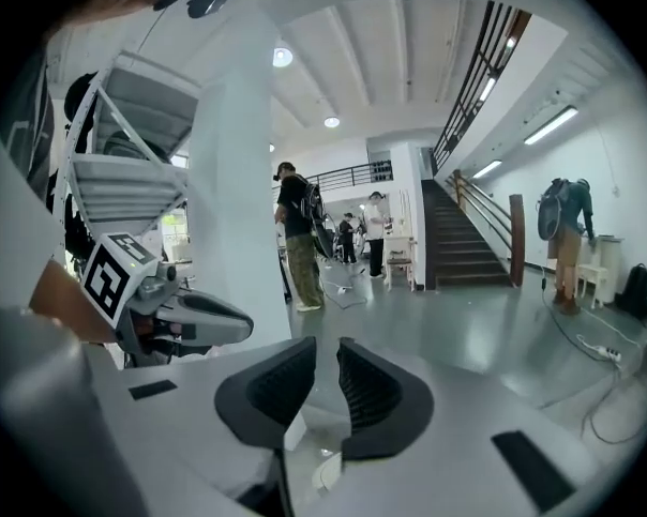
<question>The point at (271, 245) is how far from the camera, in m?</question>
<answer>0.618 metres, roughly.</answer>
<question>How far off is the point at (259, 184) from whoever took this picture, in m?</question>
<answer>I'd say 0.551 metres.</answer>
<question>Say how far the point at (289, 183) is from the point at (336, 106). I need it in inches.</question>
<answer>Just about 235.1 inches.</answer>
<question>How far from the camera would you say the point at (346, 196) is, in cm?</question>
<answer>It's about 613.6 centimetres away.</answer>
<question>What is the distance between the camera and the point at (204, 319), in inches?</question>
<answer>The point at (204, 319) sits about 5.6 inches away.</answer>
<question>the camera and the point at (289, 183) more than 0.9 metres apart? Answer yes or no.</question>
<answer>Yes</answer>
